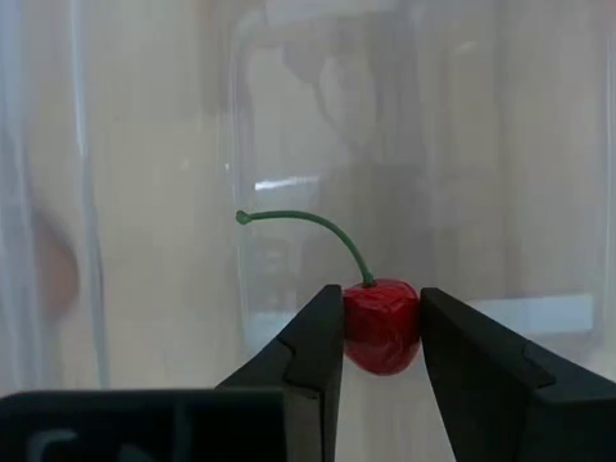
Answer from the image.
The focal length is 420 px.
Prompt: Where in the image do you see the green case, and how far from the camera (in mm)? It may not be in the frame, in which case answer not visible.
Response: not visible

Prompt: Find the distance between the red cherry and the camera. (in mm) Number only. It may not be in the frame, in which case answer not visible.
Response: 98

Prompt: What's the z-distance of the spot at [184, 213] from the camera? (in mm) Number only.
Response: 145

